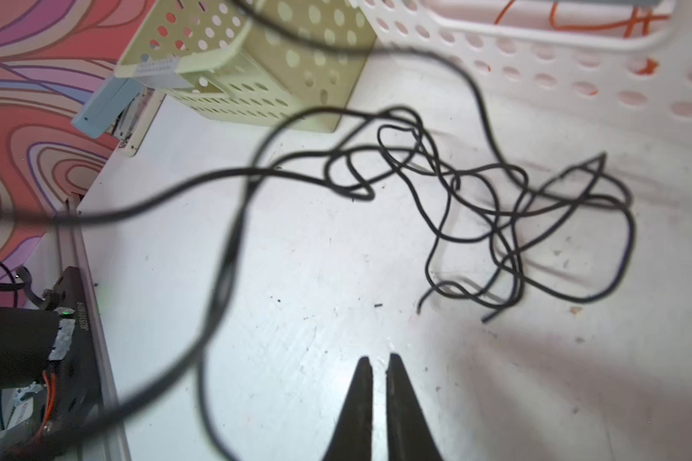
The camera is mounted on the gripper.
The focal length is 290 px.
What would it take, sideways and vertically, for the arm to point at the white basket at pixel column 671, row 106, in inches?

right: 3.8, then up: 2.8

Please say whether the pale green basket at pixel column 311, row 78 lies to the right of the robot's hand.

No.

Tell me the distance from the viewpoint to the white basket at pixel column 671, row 106. In inches, please.

3.7

